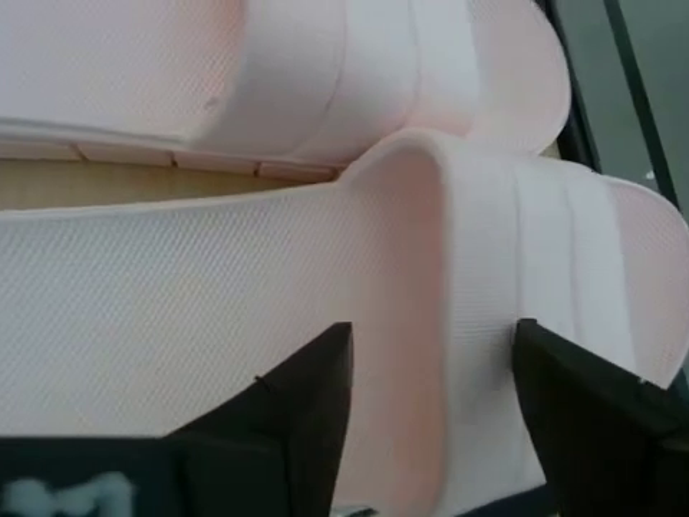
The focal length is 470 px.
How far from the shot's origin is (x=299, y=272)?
0.129 m

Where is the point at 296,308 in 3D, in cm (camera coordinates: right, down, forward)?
(-1.3, 1.3, 12.7)

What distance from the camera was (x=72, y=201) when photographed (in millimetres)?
133

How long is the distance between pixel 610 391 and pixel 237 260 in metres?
0.094

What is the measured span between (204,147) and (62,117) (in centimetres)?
3.4

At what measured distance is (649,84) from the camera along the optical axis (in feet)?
4.990

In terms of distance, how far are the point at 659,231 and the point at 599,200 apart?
0.103ft

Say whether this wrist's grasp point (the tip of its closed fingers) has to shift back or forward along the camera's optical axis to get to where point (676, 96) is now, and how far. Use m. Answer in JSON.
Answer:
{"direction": "forward", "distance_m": 1.432}

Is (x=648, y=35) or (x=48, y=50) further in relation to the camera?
(x=648, y=35)

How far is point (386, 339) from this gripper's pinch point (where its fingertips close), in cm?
2.0

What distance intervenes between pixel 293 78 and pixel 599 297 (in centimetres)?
9.8

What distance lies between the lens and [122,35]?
12.9cm

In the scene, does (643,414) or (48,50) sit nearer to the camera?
(643,414)

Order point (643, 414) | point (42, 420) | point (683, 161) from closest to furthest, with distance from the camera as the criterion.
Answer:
point (643, 414)
point (42, 420)
point (683, 161)

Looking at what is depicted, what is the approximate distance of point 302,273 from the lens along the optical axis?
12.9 cm

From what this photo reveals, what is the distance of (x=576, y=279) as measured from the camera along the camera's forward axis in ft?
0.377

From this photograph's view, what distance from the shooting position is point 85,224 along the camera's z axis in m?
0.121

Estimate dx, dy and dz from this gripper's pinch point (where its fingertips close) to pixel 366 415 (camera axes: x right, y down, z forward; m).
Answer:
(-0.015, 0.021, 0.011)

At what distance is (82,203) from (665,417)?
141 millimetres

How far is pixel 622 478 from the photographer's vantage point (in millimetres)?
60

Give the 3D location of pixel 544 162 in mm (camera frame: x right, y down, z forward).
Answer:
(54, -26, 120)

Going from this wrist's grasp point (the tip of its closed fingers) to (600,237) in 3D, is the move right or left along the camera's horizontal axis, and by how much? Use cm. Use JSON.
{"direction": "right", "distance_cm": 5.0}

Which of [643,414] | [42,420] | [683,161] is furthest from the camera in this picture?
[683,161]

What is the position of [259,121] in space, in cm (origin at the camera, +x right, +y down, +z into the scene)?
(-2.2, -3.6, 12.3)

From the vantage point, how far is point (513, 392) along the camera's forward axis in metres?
0.105

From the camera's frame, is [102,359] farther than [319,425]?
Yes

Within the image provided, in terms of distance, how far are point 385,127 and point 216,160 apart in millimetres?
49
